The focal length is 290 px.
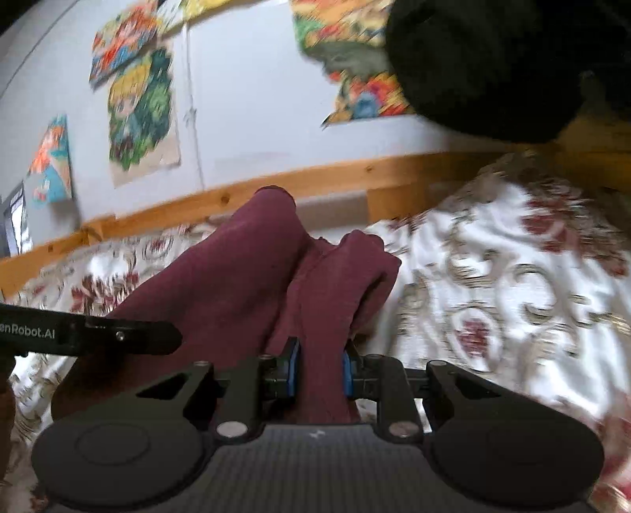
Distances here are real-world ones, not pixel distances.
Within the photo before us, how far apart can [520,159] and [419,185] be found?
0.618 ft

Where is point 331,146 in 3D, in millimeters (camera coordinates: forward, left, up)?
(535, -25, 252)

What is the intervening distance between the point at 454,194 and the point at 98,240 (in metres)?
0.80

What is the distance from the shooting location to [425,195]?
1.550ft

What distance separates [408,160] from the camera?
46.0 centimetres

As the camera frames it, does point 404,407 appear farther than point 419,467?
Yes

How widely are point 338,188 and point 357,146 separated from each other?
110mm

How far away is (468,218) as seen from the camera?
332 mm

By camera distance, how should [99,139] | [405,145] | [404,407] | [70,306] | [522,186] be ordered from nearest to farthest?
[404,407] → [522,186] → [70,306] → [405,145] → [99,139]

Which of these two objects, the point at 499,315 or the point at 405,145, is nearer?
the point at 499,315

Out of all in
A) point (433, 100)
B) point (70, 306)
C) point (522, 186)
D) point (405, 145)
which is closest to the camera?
point (433, 100)

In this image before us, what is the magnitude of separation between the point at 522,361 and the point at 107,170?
0.95 meters

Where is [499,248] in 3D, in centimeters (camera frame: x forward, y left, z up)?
(27.1, -19.4, 2.9)

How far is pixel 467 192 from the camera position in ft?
1.23

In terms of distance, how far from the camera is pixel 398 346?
0.25 m

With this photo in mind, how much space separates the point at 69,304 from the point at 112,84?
65.4 centimetres

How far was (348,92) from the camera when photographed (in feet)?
1.63

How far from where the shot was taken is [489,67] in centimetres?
19.1

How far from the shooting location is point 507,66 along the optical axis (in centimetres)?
17.9

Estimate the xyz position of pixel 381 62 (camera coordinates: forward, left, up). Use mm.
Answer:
(460, -123, 422)

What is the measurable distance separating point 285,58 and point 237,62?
4.48 inches

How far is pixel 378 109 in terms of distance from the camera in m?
0.50

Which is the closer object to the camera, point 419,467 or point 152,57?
point 419,467
